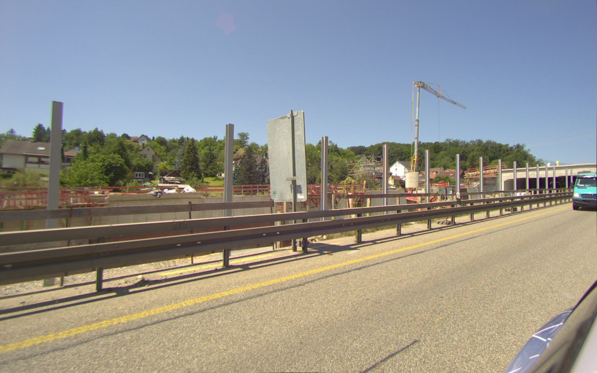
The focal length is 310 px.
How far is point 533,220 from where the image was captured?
42.5 feet

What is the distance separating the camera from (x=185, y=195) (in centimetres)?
3091

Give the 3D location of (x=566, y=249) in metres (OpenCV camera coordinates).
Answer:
(6.33, 1.49, 7.18)

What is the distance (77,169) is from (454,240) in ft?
207

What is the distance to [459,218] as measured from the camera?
13.9m

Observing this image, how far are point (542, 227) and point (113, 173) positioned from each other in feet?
241

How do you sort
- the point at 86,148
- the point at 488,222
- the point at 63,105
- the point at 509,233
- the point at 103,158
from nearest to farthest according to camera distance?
the point at 63,105 → the point at 509,233 → the point at 488,222 → the point at 103,158 → the point at 86,148

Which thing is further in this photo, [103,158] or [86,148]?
[86,148]

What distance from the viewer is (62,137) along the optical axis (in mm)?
8191

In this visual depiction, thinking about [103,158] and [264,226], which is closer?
[264,226]

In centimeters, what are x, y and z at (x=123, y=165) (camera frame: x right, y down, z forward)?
(-3895, -374, 7035)

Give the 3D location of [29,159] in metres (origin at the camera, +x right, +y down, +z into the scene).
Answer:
(-56.55, -4.76, 65.88)

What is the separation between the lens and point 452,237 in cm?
890

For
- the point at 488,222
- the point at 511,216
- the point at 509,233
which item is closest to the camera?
the point at 509,233

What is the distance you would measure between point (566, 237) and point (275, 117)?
8.86 metres

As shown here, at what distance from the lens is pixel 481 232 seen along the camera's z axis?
9.86 m

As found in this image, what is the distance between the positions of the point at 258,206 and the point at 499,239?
670 cm

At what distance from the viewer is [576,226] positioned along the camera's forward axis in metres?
11.1

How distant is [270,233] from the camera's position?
36.7m

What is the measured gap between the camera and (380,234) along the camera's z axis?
31.2 ft

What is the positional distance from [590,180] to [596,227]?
41.8 feet

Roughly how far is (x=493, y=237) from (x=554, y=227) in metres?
3.85

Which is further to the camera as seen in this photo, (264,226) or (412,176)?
(412,176)
